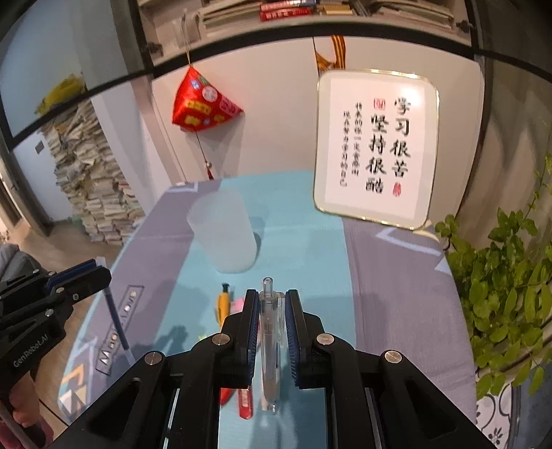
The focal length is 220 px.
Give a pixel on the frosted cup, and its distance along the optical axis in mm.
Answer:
(224, 237), 259 mm

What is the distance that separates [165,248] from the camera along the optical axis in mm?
368

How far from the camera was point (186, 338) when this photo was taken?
236mm

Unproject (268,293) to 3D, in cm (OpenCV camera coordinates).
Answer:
(-0.4, 3.9, 12.1)

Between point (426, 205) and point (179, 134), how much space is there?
2.392 feet

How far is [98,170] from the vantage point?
2.829ft

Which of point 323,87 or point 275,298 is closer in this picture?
point 275,298

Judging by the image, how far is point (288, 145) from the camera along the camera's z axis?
0.652 metres

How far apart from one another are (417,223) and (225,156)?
61.0 cm

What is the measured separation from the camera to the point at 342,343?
7.2 cm

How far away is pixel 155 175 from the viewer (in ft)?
2.379

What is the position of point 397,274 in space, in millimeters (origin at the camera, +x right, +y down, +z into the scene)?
(159, 63, 257)

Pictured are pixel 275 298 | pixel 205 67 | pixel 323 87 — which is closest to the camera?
pixel 275 298

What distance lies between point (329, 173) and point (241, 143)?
16.37 inches

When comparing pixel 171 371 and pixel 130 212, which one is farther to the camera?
pixel 130 212

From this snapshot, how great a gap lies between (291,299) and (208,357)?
0.172 feet

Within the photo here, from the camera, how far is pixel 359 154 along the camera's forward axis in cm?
31.3

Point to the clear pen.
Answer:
(268,339)

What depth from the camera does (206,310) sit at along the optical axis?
0.265 m
